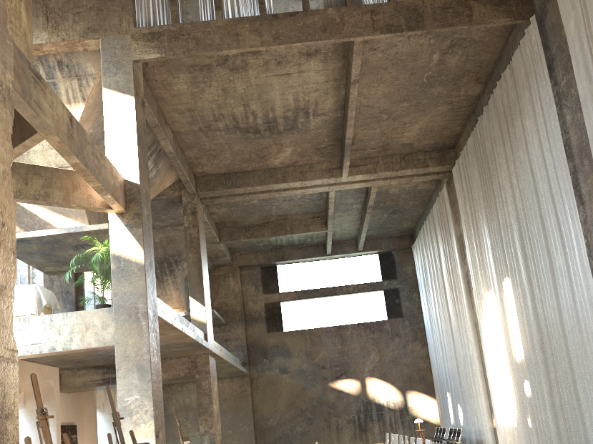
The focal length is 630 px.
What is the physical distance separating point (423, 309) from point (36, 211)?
56.0ft

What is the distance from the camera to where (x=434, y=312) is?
2410 cm

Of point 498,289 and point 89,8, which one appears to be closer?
point 89,8

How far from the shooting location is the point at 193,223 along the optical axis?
19.4 meters

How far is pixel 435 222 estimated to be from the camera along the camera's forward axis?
22.8m

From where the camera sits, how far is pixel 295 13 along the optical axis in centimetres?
1295

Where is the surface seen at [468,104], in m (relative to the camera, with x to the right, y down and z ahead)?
(4.64, -3.15, 17.12)

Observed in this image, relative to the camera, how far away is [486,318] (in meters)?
17.1

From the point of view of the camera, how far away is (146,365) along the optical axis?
35.7 ft

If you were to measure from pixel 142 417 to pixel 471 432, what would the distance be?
13.4 meters

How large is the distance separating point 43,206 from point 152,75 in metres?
3.78

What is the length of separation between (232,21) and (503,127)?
21.4 ft

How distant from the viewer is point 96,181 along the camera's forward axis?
10341 millimetres

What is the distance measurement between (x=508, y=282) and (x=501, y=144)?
3328 mm

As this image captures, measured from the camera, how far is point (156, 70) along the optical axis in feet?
46.6

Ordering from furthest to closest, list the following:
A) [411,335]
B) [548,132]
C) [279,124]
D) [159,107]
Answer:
[411,335], [279,124], [159,107], [548,132]

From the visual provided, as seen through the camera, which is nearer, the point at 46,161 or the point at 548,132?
the point at 548,132

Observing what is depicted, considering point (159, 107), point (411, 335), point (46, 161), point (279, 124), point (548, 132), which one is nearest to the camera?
point (548, 132)

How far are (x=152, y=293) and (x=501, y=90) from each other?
355 inches

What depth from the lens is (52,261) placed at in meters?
15.8

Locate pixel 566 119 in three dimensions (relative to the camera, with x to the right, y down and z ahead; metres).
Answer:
(4.99, -1.90, 11.68)

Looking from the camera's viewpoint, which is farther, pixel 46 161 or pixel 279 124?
pixel 279 124

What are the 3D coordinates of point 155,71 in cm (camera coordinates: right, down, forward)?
(-305, -325, 1422)
